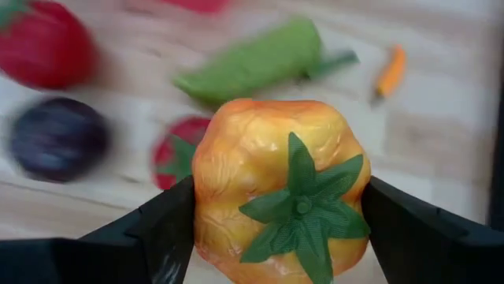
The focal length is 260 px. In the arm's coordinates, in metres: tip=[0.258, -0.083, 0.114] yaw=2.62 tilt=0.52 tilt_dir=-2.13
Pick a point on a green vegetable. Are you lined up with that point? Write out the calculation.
Green vegetable: at (273, 58)
Spot straight below the gripper: (280, 186)
Offset right in the picture ≈ 0.004 m
Offset up in the picture ≈ 0.098 m
Picture right, in the arm's axes = (cos(yaw), sin(yaw)) = (cos(2.62), sin(2.62)) = (-0.867, 0.498)
Picture up, in the arm's axes = (-sin(yaw), cos(yaw)) = (-0.498, -0.867)
Move = offset right × picture right + offset up × picture up = 0.004 × (-0.867, 0.498) + 0.098 × (-0.498, -0.867) = (-0.052, -0.083) m
Goal = tip + move = (0.258, -0.083) + (-0.052, -0.083) = (0.206, -0.166) m
Distance to move = √((-0.052)² + (-0.083)²) = 0.098 m
Lined up (within 0.02 m)? 0.098 ≥ 0.02, so no
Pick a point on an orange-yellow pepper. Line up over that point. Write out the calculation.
Orange-yellow pepper: at (240, 166)
Spot straight below the gripper: (280, 186)
Offset right in the picture ≈ -0.017 m
Offset up in the picture ≈ 0.007 m
Picture right, in the arm's axes = (cos(yaw), sin(yaw)) = (cos(2.62), sin(2.62)) = (-0.867, 0.498)
Picture up, in the arm's axes = (-sin(yaw), cos(yaw)) = (-0.498, -0.867)
Move = offset right × picture right + offset up × picture up = -0.017 × (-0.867, 0.498) + 0.007 × (-0.498, -0.867) = (0.011, -0.015) m
Goal = tip + move = (0.258, -0.083) + (0.011, -0.015) = (0.269, -0.098) m
Distance to move = √(0.011² + (-0.015)²) = 0.019 m
Already lined up (within 0.02 m)? 0.019 < 0.02, so yes
